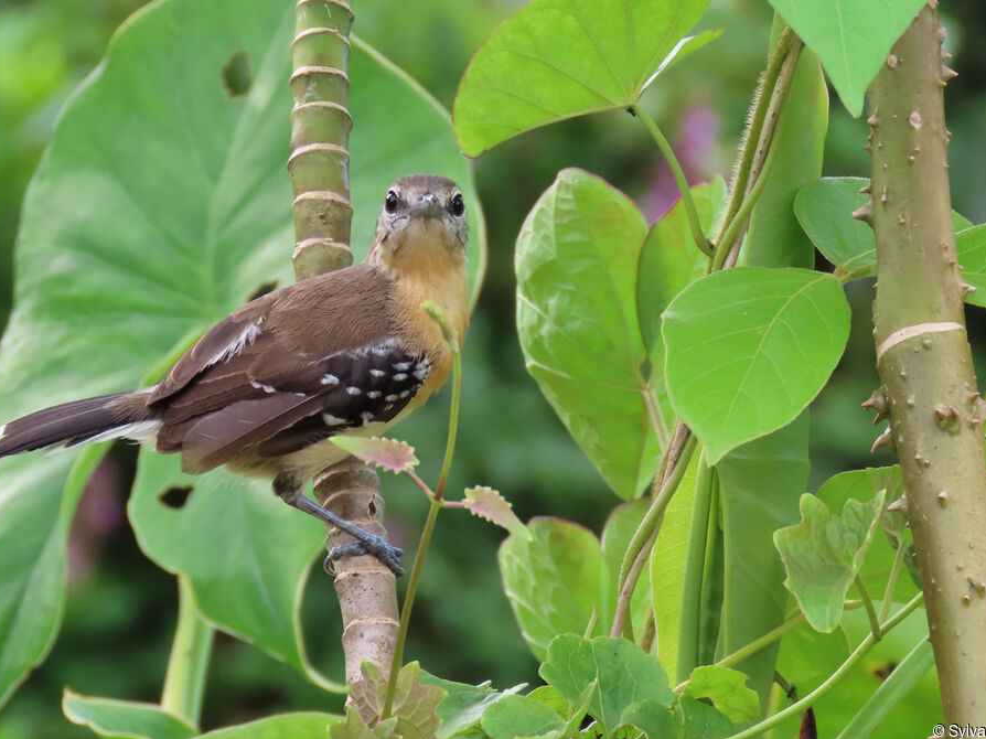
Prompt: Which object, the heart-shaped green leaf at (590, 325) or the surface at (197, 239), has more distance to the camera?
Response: The surface at (197, 239)

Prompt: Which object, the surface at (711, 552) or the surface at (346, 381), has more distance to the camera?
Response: The surface at (346, 381)

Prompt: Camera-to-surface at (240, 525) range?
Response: 16.7 inches

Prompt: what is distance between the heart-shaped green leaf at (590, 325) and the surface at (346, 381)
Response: 4.0 inches

